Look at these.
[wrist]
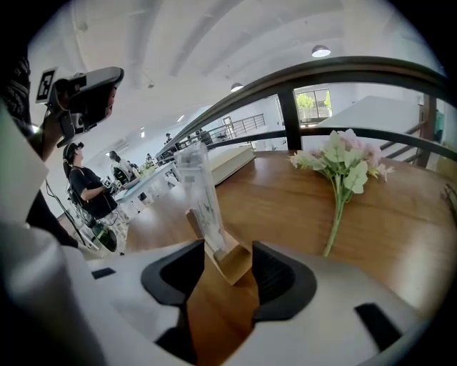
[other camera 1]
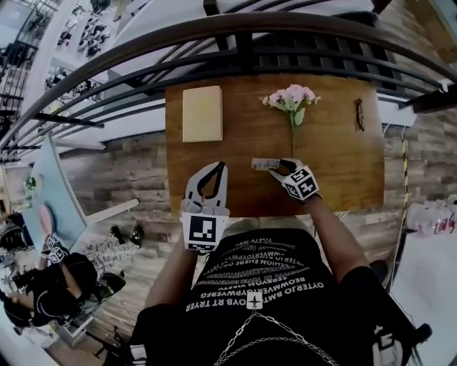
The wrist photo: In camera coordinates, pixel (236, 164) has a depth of 0.349 metres.
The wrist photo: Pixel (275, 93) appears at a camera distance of 0.303 metres.
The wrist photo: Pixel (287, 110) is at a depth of 0.320 metres.
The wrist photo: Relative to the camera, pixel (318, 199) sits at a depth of 0.146 metres.
